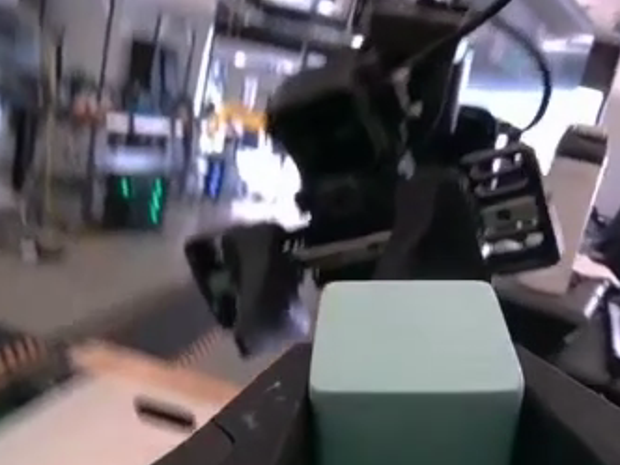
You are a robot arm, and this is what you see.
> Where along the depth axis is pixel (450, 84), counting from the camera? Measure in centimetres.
About 34.1 centimetres
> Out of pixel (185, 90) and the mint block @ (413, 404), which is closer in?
The mint block @ (413, 404)
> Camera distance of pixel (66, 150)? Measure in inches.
About 175.1 inches
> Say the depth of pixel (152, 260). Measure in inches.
About 160.3 inches
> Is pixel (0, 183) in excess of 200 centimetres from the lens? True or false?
True
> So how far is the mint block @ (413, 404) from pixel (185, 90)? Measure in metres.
About 5.123 metres
